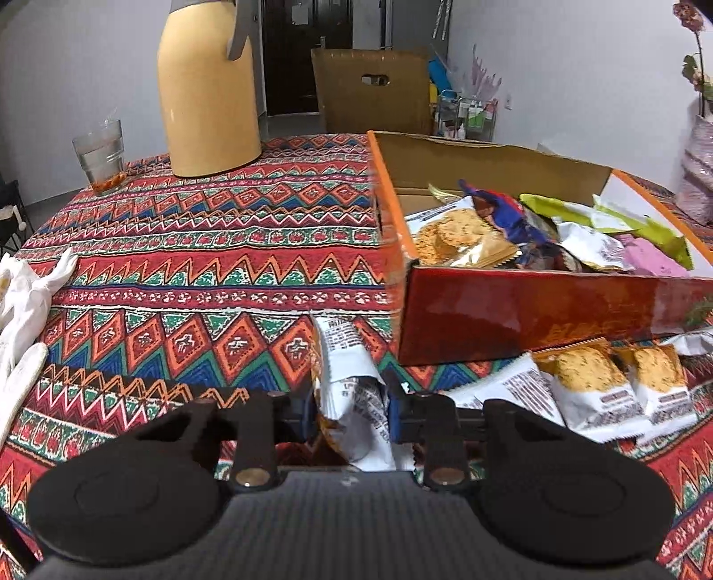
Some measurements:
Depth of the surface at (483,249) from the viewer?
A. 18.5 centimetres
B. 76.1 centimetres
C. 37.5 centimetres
A

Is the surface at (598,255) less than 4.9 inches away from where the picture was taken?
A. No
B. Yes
A

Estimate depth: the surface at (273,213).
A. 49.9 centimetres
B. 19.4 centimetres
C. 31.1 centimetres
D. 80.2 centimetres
C

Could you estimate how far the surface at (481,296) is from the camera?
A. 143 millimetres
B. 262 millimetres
A

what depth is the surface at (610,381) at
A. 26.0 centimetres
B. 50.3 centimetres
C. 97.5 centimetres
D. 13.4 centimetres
D

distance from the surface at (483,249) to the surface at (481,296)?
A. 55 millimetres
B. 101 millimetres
A

